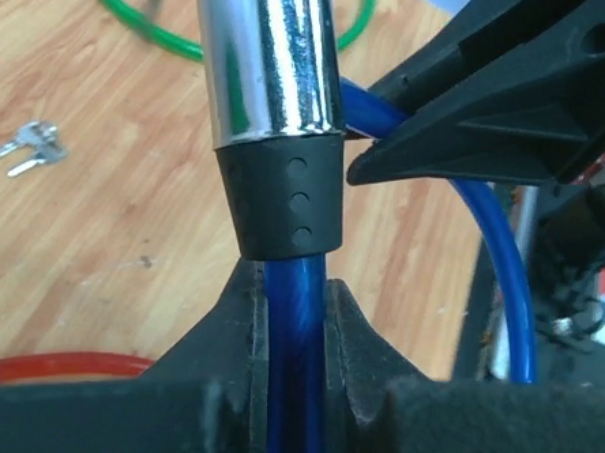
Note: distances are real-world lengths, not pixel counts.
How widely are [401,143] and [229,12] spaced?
0.092 meters

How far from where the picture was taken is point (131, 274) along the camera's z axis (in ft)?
1.284

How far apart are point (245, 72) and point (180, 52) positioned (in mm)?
425

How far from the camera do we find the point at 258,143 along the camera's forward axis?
3.91 inches

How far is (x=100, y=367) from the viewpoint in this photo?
0.352 m

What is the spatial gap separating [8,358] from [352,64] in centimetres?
39.1

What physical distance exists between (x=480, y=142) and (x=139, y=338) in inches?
10.22

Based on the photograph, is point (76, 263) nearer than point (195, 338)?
No

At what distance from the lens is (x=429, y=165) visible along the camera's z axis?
0.643 feet

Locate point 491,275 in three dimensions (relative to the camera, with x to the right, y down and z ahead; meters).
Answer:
(0.161, 0.042, 0.502)

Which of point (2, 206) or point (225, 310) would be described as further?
point (2, 206)

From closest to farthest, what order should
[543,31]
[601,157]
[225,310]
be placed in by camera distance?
[225,310] → [543,31] → [601,157]

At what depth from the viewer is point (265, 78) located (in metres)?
0.099

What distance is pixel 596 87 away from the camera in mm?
178

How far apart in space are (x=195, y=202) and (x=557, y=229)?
30.7cm

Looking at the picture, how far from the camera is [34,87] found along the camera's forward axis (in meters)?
0.435

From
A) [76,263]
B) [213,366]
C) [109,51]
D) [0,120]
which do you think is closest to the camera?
[213,366]

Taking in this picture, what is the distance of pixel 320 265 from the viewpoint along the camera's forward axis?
0.110m

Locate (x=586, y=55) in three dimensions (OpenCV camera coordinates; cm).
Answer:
(7.8, -4.7, 15.8)

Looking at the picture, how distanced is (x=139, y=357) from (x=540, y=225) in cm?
36.1

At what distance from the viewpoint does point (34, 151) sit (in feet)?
1.338

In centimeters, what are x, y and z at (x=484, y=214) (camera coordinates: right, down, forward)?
(6.7, -0.5, 21.5)
